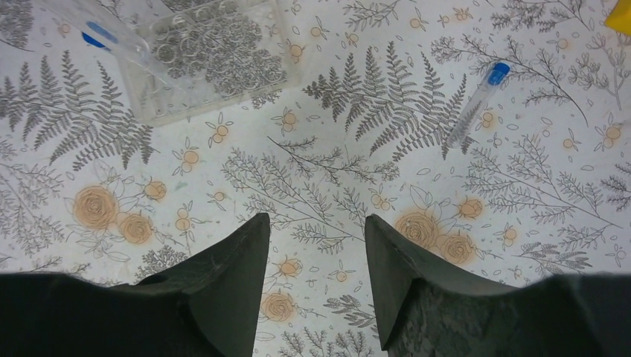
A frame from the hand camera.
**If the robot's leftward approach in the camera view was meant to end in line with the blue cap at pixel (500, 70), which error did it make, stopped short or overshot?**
overshot

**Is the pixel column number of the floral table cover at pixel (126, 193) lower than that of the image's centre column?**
yes

